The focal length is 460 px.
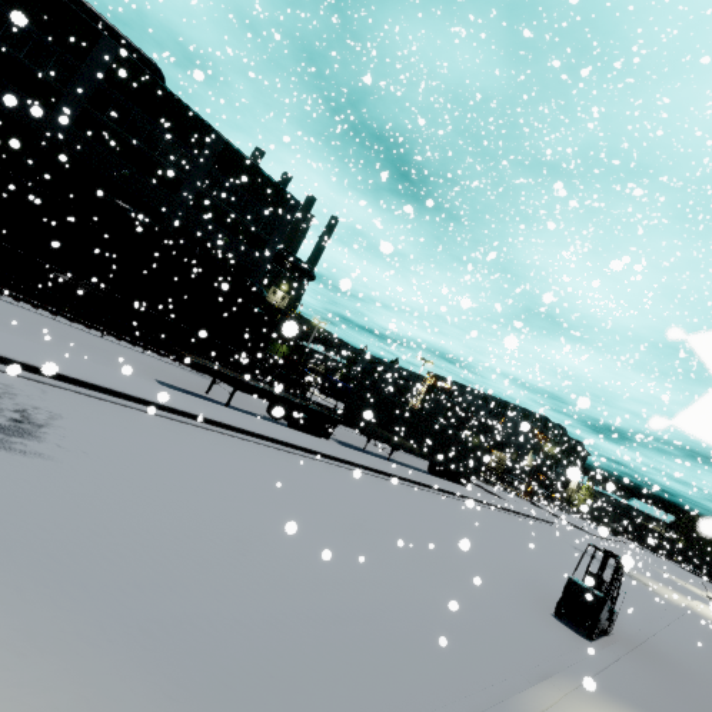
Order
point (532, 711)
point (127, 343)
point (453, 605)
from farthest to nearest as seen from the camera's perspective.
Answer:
point (127, 343) → point (453, 605) → point (532, 711)

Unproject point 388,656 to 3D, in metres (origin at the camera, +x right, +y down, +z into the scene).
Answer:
(0.46, 4.28, 6.91)

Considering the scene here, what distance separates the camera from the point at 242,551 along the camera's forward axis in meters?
7.90

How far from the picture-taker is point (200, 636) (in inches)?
212

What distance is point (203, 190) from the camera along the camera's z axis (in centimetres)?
3224

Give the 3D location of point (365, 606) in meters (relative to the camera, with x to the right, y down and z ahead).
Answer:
(0.16, 4.22, 8.13)

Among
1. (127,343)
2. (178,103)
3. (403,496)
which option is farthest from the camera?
(178,103)

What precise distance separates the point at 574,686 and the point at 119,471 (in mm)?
8871

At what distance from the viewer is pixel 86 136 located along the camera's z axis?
1049 inches

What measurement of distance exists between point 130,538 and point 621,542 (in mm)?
88079

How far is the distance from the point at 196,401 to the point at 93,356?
5062mm

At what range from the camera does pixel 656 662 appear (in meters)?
12.7

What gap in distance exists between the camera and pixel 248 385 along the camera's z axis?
21544mm

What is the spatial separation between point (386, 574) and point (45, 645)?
7.10 meters

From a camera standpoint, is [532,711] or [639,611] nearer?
[532,711]

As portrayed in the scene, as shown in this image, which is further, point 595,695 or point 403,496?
point 403,496

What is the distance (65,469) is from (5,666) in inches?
167

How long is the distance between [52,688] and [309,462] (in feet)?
45.7

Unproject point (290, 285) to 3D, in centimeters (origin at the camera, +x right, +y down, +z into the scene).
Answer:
(-852, -945, 5939)

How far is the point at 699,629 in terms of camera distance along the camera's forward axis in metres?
22.4

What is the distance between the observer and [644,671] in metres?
11.4

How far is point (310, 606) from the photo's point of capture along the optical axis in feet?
23.7

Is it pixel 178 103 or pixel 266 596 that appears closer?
pixel 266 596
